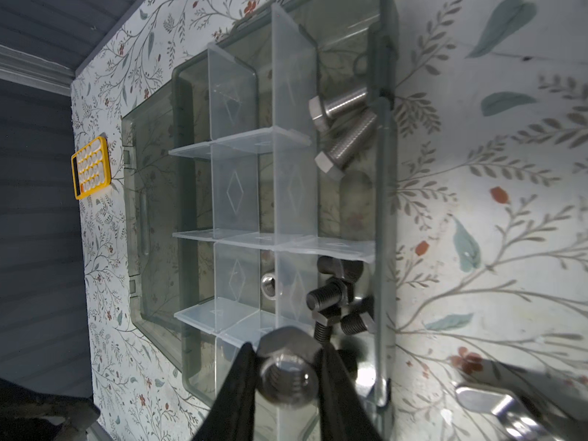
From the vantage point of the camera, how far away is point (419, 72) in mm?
161

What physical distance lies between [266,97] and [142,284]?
13.28 inches

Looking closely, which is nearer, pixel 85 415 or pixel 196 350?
pixel 85 415

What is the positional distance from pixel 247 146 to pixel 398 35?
131mm

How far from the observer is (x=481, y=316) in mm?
152

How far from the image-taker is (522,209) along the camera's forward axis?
0.453 feet

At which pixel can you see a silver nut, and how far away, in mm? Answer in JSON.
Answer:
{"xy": [289, 368], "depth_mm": 85}

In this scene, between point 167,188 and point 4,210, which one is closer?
point 167,188

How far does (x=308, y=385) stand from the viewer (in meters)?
0.08

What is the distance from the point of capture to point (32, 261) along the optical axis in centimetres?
53.7

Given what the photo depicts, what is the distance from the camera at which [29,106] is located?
53.1cm

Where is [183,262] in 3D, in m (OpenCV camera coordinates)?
(-0.110, 0.039, 0.244)

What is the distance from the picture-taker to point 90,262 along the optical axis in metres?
0.52

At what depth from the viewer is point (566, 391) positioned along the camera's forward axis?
134 mm

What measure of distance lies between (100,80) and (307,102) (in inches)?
18.63

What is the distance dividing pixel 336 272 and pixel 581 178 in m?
0.13

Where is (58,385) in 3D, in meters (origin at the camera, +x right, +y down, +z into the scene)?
(-0.554, 0.363, 0.574)

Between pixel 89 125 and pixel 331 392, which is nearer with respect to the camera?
pixel 331 392
